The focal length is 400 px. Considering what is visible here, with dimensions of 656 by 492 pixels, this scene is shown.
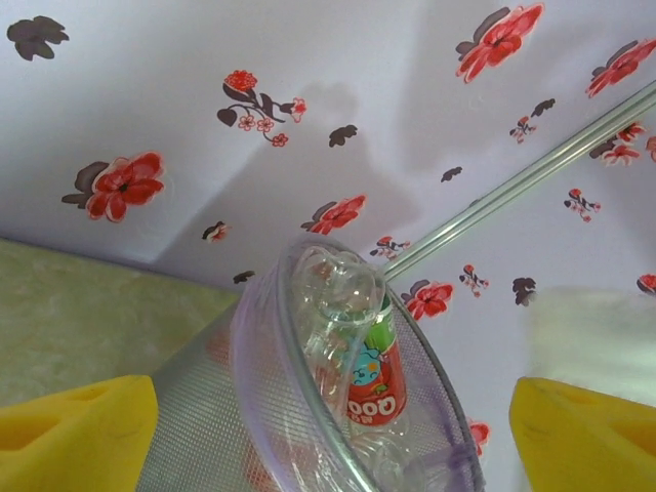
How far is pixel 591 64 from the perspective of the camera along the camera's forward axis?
62.6 cm

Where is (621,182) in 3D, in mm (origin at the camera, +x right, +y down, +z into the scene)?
(536, -115, 727)

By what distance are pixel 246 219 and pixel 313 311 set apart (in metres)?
0.355

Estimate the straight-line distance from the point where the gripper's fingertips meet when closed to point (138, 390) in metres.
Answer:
0.043

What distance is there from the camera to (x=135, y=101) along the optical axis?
38.9cm

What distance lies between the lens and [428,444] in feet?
1.198

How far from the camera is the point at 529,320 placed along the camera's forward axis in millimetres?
762

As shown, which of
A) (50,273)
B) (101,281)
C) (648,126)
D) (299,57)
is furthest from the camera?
(648,126)

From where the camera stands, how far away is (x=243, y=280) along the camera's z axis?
2.376 ft

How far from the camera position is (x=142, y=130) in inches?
16.41

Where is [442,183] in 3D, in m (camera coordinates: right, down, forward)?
(0.208, -0.112, 0.733)

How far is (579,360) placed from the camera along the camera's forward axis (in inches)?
27.68

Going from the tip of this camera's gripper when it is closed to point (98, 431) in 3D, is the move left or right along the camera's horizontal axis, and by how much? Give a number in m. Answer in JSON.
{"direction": "left", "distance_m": 0.043}

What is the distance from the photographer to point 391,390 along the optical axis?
332mm

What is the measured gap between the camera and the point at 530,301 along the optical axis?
76.9 cm

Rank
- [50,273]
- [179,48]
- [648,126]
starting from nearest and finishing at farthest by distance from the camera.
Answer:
[179,48], [50,273], [648,126]

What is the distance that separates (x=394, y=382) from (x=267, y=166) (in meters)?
0.322

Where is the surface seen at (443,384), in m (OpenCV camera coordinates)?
(0.119, 0.143, 0.413)

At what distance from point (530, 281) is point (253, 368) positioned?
0.696m

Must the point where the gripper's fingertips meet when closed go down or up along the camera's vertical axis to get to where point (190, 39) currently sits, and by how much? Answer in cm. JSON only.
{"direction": "up", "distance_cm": 21.8}

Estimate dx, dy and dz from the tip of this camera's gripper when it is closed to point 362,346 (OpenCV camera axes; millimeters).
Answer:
(25, 47, 210)

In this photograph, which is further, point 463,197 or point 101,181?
point 463,197

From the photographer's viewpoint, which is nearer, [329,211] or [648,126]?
[329,211]

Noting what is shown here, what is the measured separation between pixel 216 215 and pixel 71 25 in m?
0.283

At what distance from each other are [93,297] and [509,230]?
0.743m

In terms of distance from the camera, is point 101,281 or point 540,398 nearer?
point 540,398

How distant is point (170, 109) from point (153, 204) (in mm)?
138
